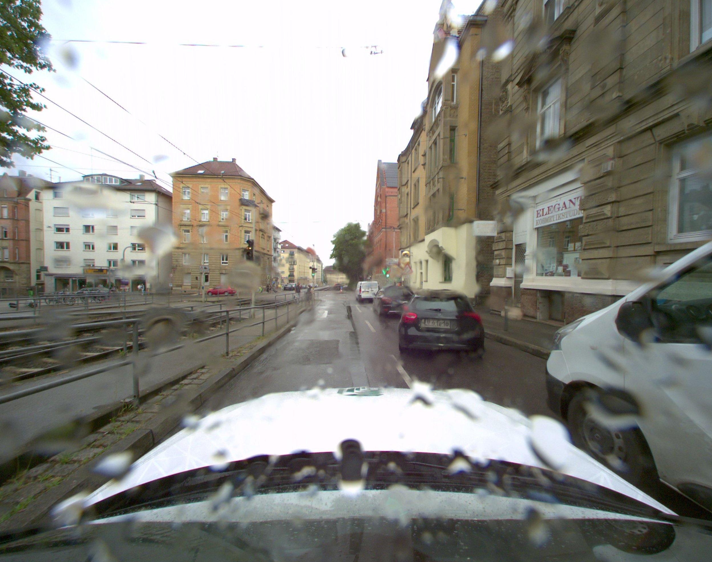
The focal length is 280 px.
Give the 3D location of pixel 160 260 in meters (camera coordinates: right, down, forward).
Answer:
(-33.66, -3.42, 47.76)

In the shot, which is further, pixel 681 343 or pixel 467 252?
pixel 467 252

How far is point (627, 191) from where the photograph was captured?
6.40 m

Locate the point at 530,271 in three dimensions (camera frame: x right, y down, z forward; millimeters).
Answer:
(6239, -330, 9823)

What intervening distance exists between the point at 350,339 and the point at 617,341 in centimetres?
627

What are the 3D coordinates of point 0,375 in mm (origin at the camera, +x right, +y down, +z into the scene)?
(-6807, 1796, 5284)

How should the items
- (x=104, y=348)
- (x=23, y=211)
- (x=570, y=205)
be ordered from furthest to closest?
(x=23, y=211) → (x=570, y=205) → (x=104, y=348)

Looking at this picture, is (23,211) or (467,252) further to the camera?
(23,211)

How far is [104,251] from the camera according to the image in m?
45.8

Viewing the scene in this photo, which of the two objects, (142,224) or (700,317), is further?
(142,224)

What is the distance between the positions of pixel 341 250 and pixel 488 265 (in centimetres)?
6618

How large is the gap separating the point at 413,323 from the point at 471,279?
35.0 ft

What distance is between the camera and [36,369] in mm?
5696

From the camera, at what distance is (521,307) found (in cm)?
1006

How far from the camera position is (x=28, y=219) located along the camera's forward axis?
45491mm

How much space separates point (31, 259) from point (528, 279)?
7026 centimetres

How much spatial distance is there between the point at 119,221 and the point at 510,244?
2269 inches

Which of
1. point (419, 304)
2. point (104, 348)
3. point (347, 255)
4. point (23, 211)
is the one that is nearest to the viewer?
point (419, 304)

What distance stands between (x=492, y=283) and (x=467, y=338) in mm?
7497

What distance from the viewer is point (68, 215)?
1786 inches

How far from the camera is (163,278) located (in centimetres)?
4850

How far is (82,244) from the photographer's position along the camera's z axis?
45702 millimetres

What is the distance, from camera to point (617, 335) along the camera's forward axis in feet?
6.46
